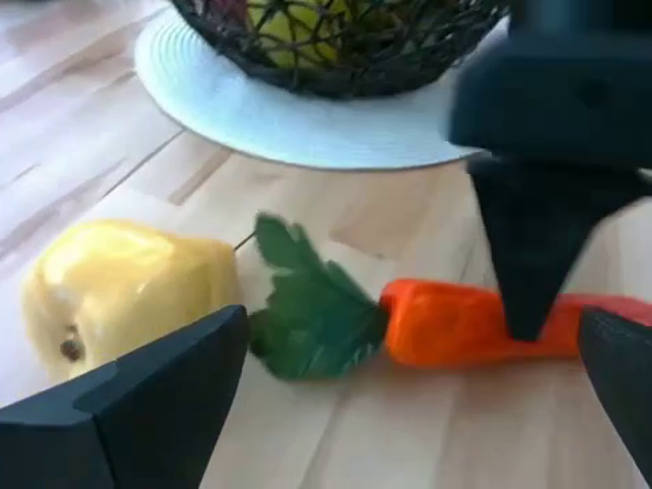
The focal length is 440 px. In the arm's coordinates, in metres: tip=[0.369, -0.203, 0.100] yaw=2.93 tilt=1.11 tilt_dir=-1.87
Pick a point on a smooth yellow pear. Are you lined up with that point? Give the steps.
Smooth yellow pear: pixel (125, 280)
Going straight down, the gripper lands at: (353, 472)
Offset right in the image ~ -0.093 m
Offset up in the image ~ 0.036 m
Image right, in the arm's axes = (cos(yaw), sin(yaw)) = (cos(2.93), sin(2.93)) = (-0.978, 0.210)
Image up, in the arm's axes = (-sin(yaw), cos(yaw)) = (-0.210, -0.978)
Move = offset right * image right + offset up * image up = -0.093 * (-0.978, 0.210) + 0.036 * (-0.210, -0.978) = (0.083, -0.055) m
Target = tip + move = (0.369, -0.203) + (0.083, -0.055) = (0.452, -0.258) m
Length of the move = sqrt(0.083**2 + (-0.055)**2) = 0.100 m
Lined up (within 0.02 m)? 0.100 >= 0.02, so no
